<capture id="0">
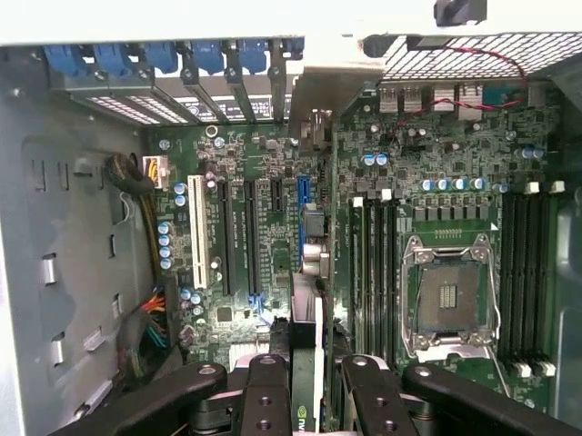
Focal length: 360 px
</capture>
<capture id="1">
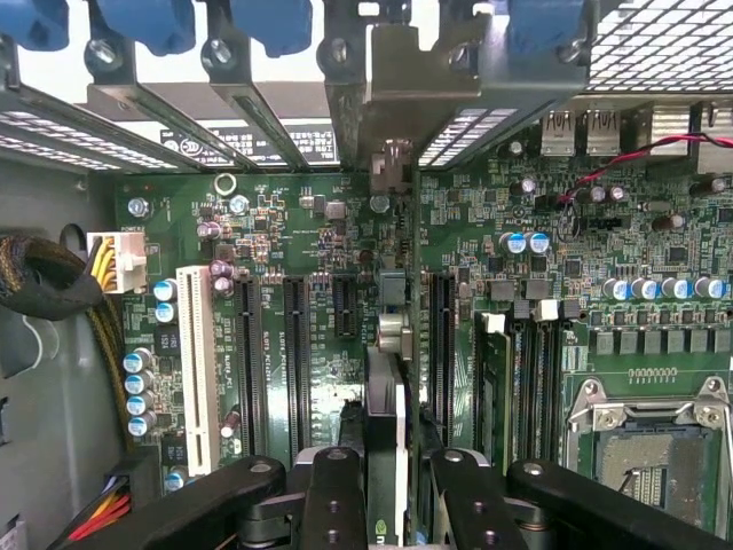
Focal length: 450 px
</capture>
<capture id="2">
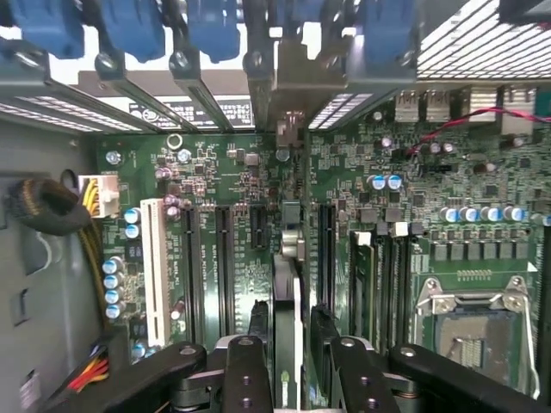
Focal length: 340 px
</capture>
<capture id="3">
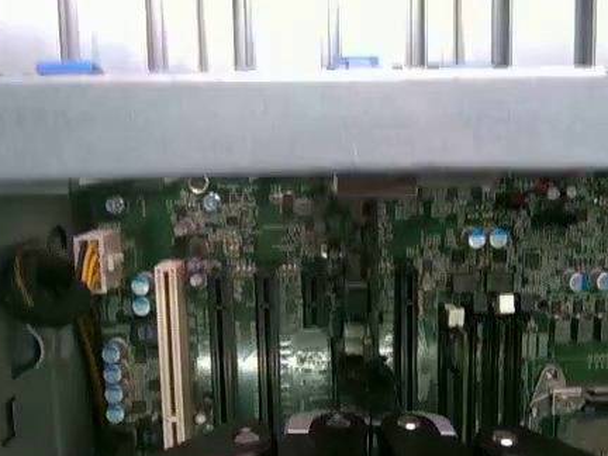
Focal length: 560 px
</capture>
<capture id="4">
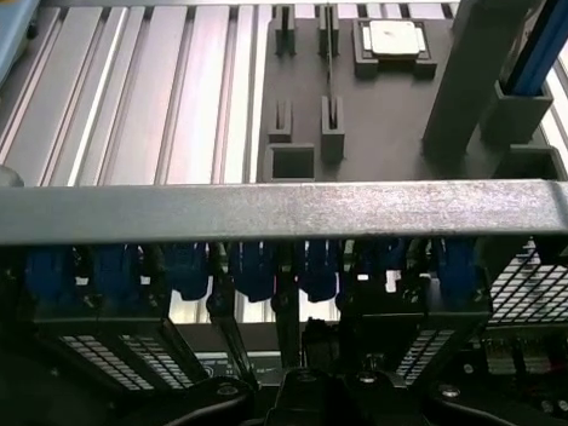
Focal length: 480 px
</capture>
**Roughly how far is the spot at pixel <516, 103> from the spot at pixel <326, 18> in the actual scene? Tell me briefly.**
~16.6 cm

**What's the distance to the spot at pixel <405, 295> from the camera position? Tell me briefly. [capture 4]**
Estimated at 14.9 cm.

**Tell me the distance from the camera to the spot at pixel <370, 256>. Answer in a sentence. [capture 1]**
I'd say 19.1 cm.

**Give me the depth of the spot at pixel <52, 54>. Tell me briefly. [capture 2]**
Close to 8.6 cm.

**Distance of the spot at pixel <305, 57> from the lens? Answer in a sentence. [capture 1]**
The camera is 7.8 cm from the spot at pixel <305, 57>.

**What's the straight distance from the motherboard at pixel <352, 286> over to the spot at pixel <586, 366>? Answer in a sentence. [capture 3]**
My estimate is 11.5 cm.

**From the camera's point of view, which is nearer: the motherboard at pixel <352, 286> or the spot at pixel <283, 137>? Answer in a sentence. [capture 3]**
Pretty sure it's the spot at pixel <283, 137>.

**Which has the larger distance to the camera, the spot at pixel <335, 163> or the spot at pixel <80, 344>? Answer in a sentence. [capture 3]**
That would be the spot at pixel <80, 344>.

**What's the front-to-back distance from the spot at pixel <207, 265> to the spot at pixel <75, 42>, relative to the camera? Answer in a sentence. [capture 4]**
It's 26.7 cm deeper.

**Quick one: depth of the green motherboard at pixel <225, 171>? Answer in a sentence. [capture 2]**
I'd say 20.3 cm.

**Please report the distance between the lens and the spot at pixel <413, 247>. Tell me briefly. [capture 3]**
Roughly 24.4 cm from the viewpoint.

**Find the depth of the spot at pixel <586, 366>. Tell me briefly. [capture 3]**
About 24.9 cm.

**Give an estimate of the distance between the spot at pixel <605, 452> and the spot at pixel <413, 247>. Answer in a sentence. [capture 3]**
I get 13.4 cm.

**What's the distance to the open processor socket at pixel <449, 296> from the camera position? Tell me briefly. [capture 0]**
Around 29.2 cm.

